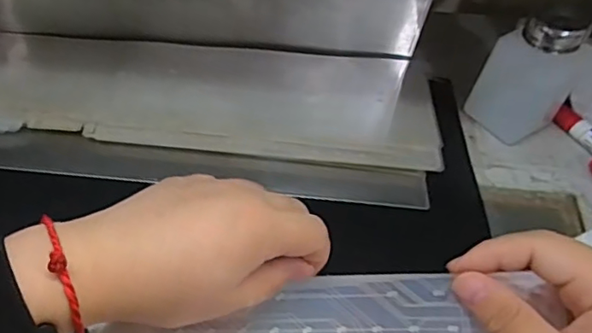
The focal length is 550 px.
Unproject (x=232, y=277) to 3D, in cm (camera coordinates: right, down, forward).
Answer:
(-3.1, 5.4, 26.6)

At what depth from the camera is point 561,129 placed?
0.529m

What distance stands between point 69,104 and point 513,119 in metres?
0.376

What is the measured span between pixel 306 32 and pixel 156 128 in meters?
0.174

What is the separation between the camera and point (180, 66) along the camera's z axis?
521mm

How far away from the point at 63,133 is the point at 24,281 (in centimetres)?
26.1

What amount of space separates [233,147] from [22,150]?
0.181 metres

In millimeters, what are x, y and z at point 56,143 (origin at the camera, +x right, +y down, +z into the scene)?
(-205, -21, 448)

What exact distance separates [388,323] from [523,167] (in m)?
0.242

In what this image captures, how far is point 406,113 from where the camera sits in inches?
19.68

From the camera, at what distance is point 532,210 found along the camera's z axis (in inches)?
18.37

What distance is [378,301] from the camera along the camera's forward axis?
31.2 centimetres

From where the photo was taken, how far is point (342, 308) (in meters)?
0.316

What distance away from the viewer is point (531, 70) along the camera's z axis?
48.0 cm

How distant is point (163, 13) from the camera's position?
52.3 cm

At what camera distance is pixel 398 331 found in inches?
12.26

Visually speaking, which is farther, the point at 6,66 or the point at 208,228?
the point at 6,66

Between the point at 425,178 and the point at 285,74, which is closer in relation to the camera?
the point at 425,178

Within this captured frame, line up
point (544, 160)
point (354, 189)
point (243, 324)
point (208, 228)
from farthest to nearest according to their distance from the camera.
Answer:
1. point (544, 160)
2. point (354, 189)
3. point (243, 324)
4. point (208, 228)

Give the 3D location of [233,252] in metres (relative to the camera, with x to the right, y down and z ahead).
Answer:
(-0.030, 0.041, 0.262)

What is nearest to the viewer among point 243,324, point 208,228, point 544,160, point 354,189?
point 208,228

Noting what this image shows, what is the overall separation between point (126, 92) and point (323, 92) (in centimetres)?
17.7
